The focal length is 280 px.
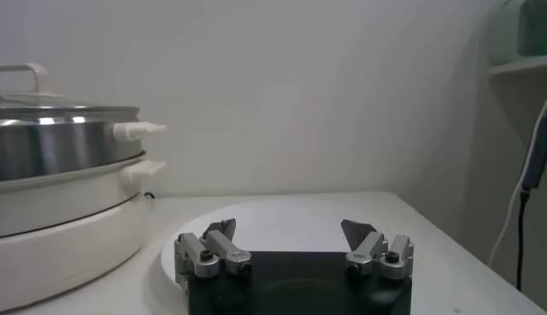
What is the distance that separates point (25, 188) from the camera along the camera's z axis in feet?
0.969

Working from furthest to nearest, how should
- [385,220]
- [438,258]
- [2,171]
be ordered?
1. [385,220]
2. [438,258]
3. [2,171]

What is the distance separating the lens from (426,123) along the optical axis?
25.98 inches

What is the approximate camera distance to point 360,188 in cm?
69.6

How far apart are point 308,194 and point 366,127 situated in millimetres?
212

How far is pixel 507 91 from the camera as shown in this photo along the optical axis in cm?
64.0

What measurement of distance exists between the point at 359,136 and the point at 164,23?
530mm

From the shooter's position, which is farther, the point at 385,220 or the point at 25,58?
the point at 25,58

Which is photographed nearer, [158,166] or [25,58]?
[158,166]

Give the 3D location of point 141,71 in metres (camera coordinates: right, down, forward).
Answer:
(-0.328, -0.211, 0.675)

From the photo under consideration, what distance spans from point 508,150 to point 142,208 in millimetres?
806

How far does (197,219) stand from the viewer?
1.545 ft

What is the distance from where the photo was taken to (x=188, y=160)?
698mm

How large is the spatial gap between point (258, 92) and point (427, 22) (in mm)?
409

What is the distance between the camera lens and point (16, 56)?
68.4cm

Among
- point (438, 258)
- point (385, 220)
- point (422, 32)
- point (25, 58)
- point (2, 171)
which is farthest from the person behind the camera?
point (25, 58)

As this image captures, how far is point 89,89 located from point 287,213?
1.898ft

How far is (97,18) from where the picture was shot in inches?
25.91

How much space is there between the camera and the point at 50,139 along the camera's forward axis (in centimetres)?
30.3

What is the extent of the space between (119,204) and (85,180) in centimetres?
6.2

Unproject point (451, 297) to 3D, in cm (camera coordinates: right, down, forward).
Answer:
(19.0, 15.0, 30.1)

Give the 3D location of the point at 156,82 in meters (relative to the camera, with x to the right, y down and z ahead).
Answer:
(-0.291, -0.185, 0.677)
